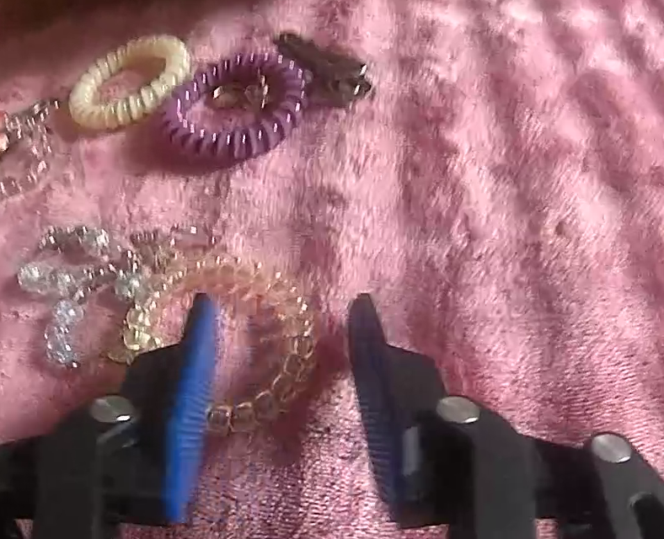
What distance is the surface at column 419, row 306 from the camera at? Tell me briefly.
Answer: I'd estimate 5.4 inches.
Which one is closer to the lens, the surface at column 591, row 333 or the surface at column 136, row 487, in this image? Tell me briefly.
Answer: The surface at column 136, row 487 is in front.
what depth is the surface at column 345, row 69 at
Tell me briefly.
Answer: About 6.9 inches.
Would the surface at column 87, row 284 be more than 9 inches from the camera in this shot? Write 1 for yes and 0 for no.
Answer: 0
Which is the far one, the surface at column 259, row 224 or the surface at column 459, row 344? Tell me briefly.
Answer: The surface at column 259, row 224, by depth.
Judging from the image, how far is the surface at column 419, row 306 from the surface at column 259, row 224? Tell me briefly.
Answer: It's about 2.1 inches.
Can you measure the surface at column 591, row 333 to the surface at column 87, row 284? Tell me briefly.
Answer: That's roughly 5.8 inches.
